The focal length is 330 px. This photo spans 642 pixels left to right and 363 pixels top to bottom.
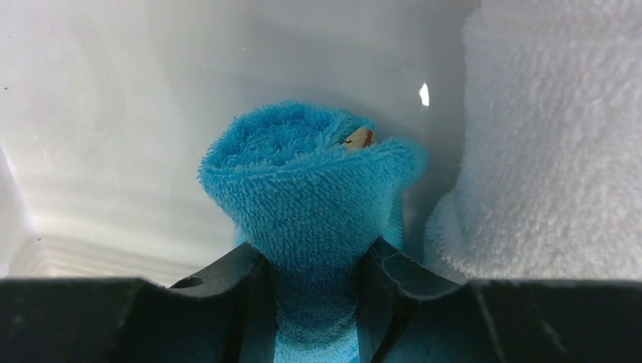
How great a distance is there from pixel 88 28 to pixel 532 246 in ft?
0.538

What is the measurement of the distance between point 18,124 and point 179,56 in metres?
0.086

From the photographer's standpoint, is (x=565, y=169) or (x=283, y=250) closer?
(x=565, y=169)

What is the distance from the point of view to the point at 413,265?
0.087 meters

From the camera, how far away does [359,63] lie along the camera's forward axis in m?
0.119

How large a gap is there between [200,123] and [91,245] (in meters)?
0.105

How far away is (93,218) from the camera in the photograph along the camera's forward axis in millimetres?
168

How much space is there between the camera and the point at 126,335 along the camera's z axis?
34 mm

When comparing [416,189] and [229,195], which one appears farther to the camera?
[416,189]

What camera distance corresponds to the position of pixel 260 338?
0.086m

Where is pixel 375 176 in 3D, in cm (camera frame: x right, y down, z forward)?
(1.7, -0.2, 9.7)

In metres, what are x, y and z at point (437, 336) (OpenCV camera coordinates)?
(0.017, 0.022, 0.047)

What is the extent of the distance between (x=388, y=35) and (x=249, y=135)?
2.39 inches

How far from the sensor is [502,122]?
0.270 feet

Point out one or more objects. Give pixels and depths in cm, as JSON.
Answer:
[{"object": "rolled white towel", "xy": [545, 151], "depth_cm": 7.5}, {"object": "rolled turquoise-blue towel", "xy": [310, 181], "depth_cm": 8.8}]

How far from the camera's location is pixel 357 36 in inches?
4.49

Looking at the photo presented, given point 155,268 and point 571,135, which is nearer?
point 571,135

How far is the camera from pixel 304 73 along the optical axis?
0.401 feet
